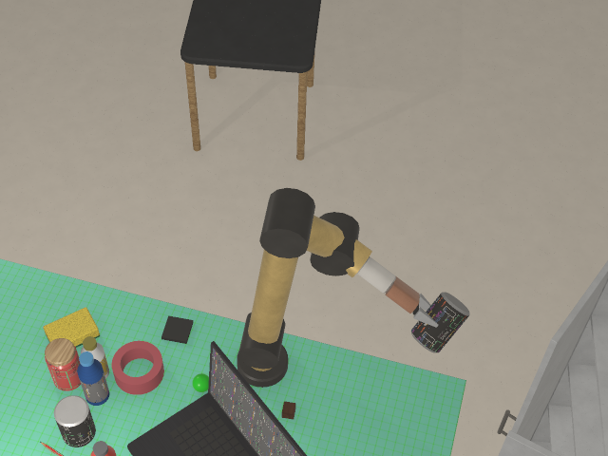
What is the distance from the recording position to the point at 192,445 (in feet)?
6.997

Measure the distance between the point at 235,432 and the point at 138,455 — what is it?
0.216m

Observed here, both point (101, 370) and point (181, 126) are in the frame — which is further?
point (181, 126)

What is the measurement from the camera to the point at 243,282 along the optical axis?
3.189 m

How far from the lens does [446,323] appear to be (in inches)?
77.62

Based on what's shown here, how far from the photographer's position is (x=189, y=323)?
91.59 inches

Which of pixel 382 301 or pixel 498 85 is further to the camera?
pixel 498 85

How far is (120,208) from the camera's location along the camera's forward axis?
3.366 m

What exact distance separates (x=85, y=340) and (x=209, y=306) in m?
1.000

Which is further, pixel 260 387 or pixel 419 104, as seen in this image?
pixel 419 104

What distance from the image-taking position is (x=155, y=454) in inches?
83.37

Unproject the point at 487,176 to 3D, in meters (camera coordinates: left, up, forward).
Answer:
(-0.664, 0.187, 3.497)

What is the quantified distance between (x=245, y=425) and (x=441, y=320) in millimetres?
489

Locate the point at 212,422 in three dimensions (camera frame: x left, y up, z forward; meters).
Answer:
(0.205, -0.435, 2.167)

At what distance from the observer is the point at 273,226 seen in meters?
1.773

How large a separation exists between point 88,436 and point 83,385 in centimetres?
11.2

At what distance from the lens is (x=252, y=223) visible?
131.47 inches

